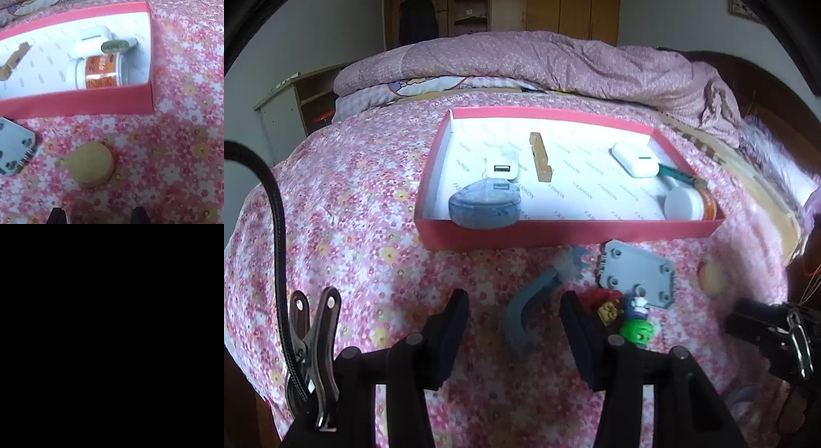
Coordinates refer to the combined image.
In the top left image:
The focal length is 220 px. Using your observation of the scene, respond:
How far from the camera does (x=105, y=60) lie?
15.9cm

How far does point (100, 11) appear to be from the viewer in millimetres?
279

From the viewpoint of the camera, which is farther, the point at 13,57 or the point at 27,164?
the point at 13,57

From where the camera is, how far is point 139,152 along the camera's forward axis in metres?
0.149

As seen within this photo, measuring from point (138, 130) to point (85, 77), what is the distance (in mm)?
56

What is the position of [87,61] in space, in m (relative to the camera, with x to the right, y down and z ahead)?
(-0.019, -0.039, 0.163)

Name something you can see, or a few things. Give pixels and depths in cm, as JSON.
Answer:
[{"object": "round yellow disc", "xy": [93, 165], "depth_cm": 13.9}, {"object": "orange-labelled bottle", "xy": [100, 70], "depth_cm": 15.7}]

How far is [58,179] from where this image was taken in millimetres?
148

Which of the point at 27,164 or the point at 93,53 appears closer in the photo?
the point at 27,164

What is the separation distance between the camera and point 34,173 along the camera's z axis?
0.155 metres

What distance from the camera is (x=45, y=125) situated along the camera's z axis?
0.607ft

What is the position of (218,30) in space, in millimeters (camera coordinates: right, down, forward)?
(124, -102, 220)

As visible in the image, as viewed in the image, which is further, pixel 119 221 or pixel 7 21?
pixel 7 21

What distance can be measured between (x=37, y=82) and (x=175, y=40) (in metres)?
0.166

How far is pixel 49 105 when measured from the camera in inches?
6.93

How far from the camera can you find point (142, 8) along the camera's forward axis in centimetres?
26.5

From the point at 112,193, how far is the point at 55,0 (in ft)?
2.638

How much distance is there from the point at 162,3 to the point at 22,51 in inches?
12.01
